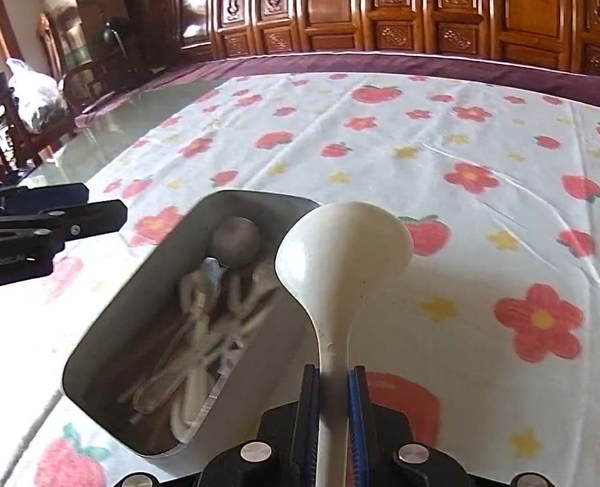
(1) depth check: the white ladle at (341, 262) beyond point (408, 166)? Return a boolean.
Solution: false
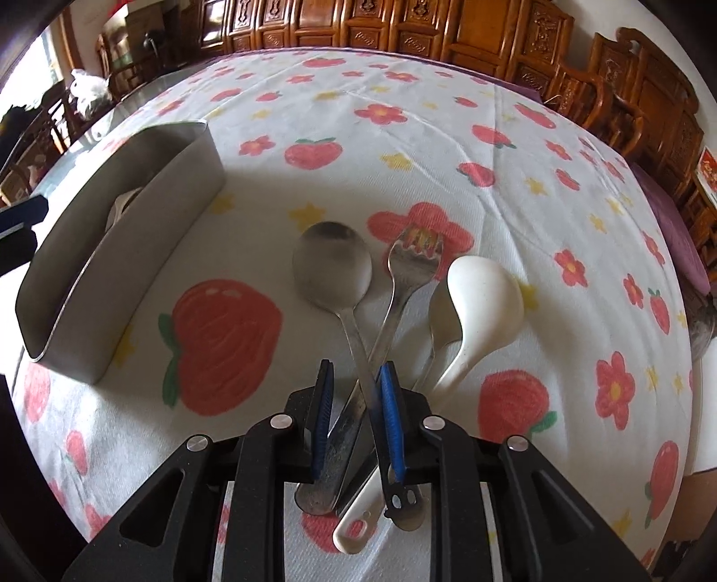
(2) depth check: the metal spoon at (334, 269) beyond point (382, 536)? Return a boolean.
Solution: true
